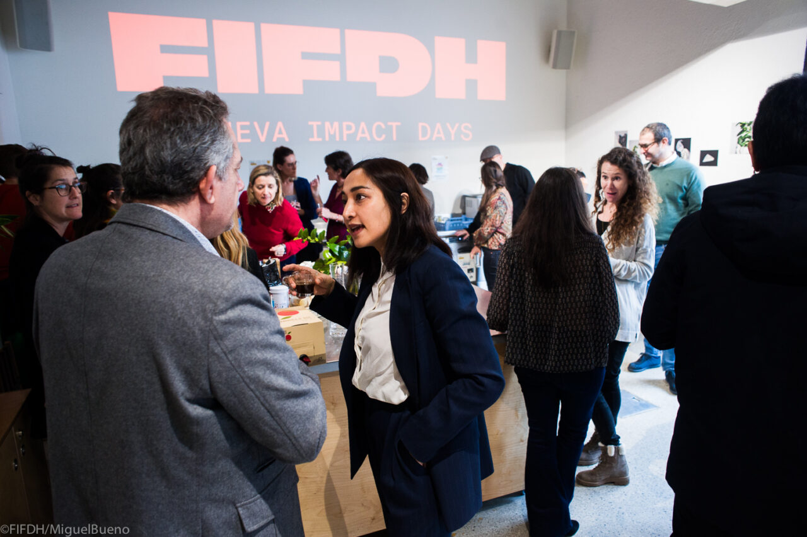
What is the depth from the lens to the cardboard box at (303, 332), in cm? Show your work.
Opposite edges: (295, 306), (315, 364)
Actual size parallel to the image plane ~ 20.9 cm
Size in pixels = sqrt((315 - 295)**2 + (364 - 306)**2) = 61 px
Focal length ~ 480 px
Depth = focal length * actual size / size in pixels = 480 * 20.9 / 61 = 164.5 cm
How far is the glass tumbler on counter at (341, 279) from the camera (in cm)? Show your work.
Opposite edges: (339, 263), (337, 338)
Actual size parallel to the image plane ~ 32.0 cm
Size in pixels = sqrt((339 - 337)**2 + (338 - 263)**2) = 75 px
Depth = focal length * actual size / size in pixels = 480 * 32.0 / 75 = 204.8 cm
